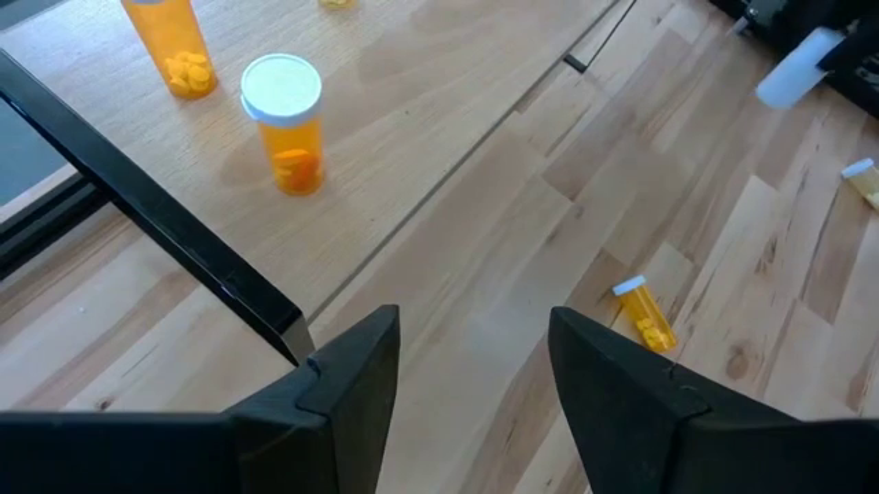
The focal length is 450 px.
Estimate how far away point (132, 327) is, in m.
0.301
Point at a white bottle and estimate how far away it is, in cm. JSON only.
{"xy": [791, 80], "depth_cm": 36.4}
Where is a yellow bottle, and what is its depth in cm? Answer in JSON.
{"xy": [169, 28], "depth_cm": 17.2}
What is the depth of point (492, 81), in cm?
24.4
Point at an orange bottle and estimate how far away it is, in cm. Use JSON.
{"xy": [279, 80], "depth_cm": 15.0}
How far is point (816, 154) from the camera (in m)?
0.492
